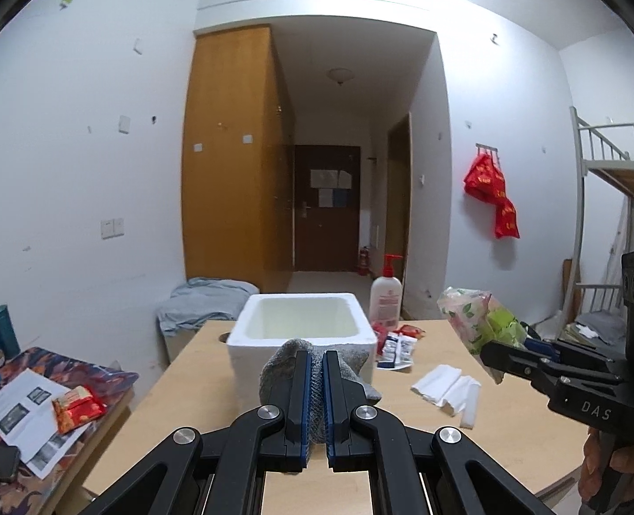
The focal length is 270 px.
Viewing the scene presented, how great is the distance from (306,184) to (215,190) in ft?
8.602

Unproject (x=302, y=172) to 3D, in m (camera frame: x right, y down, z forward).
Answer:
(-0.227, -1.349, 4.185)

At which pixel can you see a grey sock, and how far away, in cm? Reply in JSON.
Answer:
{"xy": [278, 370], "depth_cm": 11.5}

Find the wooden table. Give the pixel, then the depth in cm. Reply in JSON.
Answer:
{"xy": [420, 413], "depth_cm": 36.3}

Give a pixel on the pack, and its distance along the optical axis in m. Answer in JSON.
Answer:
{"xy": [476, 321], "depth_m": 0.157}

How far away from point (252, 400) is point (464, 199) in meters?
1.838

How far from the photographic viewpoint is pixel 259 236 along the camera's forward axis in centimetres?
180.5

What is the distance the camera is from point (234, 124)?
1658 millimetres

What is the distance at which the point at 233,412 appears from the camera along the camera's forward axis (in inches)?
14.49

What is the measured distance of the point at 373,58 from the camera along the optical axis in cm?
205.0

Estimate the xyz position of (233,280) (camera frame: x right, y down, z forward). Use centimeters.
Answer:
(-58.6, 15.7, 185.7)

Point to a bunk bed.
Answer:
[618, 167]

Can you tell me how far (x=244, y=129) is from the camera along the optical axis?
5.469 feet

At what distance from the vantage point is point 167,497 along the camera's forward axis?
37mm

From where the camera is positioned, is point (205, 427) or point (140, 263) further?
point (140, 263)

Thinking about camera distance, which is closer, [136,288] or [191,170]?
[136,288]

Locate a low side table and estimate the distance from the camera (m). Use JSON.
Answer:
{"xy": [92, 371], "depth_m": 0.406}

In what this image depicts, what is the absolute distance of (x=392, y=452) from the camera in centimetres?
5.7

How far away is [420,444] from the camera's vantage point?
0.063 metres

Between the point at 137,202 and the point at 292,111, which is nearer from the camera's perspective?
the point at 137,202

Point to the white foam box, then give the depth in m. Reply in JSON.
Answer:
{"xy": [300, 329], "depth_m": 0.451}

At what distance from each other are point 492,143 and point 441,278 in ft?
3.642

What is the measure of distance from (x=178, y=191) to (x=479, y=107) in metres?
2.246
